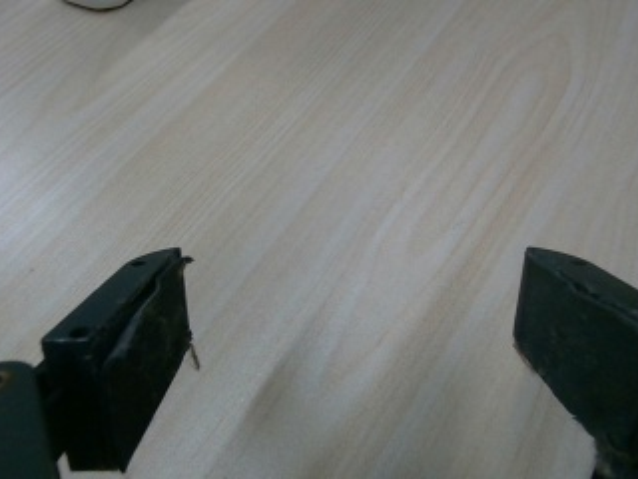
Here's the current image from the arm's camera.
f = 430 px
- Is the spot at (455, 130) more than 30 cm from where the picture was taken?
- no
- How much distance separates the camera from the spot at (136, 34)? A rough figure will do.
- 23 cm
- How far does the camera sit from the spot at (435, 274)? A rough figure will do.
- 14 cm
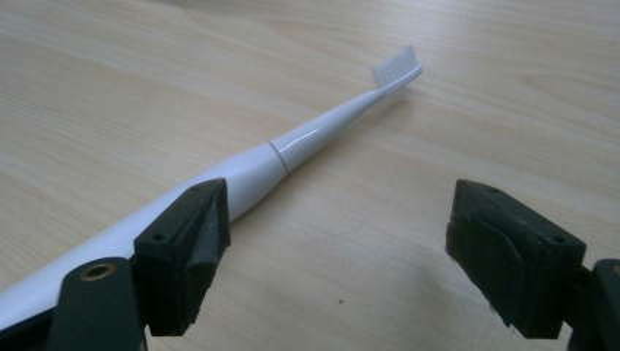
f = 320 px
- Is the spot at (332, 46) more than 10 cm from where the picture was taken?
- yes
- How much distance separates the camera from the spot at (462, 220)? A rough figure will do.
- 9 cm
- How far does the camera sit from the spot at (535, 35)? A rough figure will do.
- 18 cm
